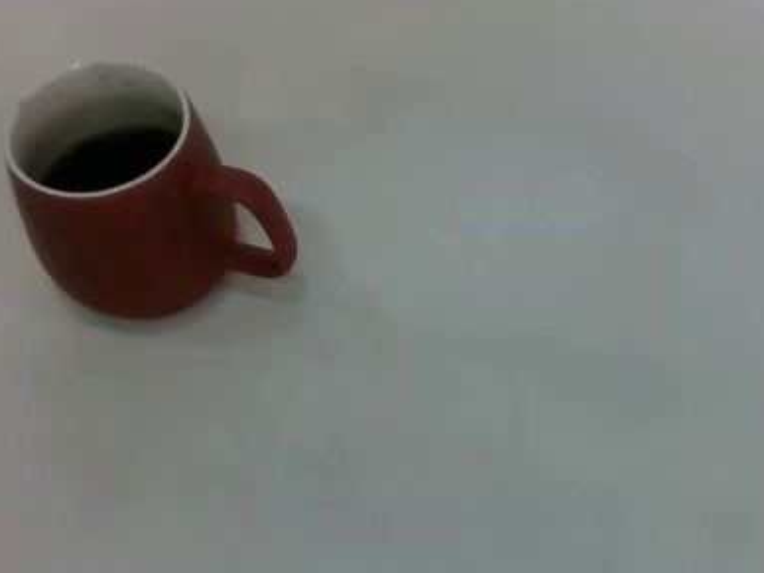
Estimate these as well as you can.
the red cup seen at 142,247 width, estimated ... 9 centimetres
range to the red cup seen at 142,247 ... 53 centimetres
